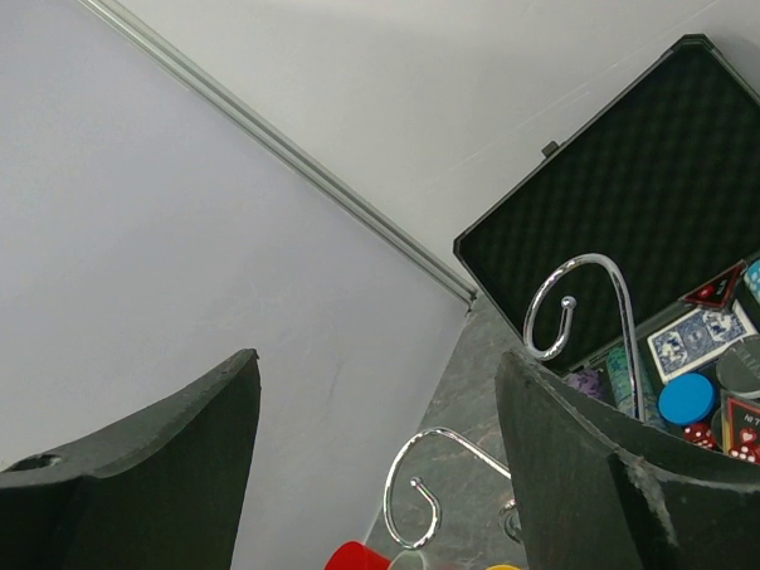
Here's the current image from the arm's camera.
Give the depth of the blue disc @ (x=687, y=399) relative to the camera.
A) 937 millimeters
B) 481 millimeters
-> B
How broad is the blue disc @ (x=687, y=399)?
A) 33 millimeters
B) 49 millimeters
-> B
